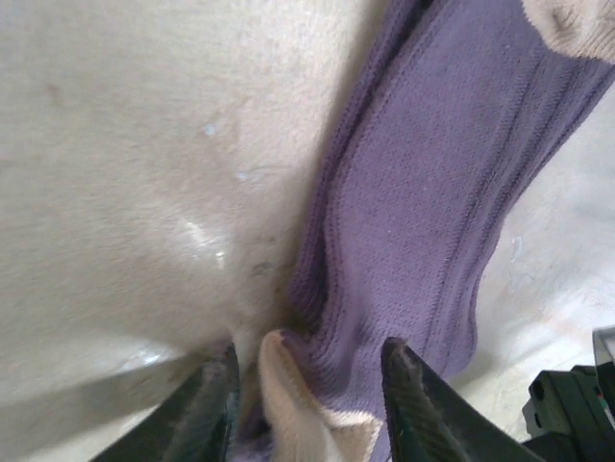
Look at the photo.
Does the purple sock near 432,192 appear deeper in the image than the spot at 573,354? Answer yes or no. No.
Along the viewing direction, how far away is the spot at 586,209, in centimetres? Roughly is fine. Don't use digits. Nineteen centimetres.
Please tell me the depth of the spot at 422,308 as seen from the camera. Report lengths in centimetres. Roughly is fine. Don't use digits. Thirteen centimetres.
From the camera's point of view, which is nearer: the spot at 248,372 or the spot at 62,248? The spot at 62,248.
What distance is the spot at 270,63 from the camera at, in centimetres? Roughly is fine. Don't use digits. Seven centimetres.
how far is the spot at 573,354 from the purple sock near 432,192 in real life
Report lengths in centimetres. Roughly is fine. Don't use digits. Twenty-five centimetres.
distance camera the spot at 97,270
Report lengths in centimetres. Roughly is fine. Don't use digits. Seven centimetres.
